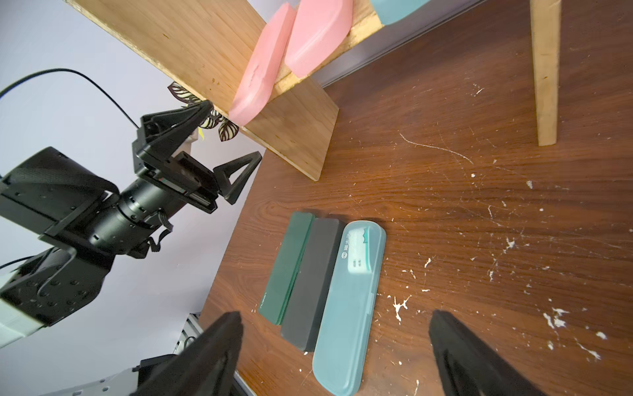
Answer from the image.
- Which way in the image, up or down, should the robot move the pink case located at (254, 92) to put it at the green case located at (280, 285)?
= down
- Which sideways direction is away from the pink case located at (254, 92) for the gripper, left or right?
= right
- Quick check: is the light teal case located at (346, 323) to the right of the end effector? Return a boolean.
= True
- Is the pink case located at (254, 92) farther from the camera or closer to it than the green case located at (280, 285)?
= closer
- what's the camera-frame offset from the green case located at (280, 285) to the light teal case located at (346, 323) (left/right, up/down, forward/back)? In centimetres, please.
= right by 11.6, down by 0.9, back by 11.4
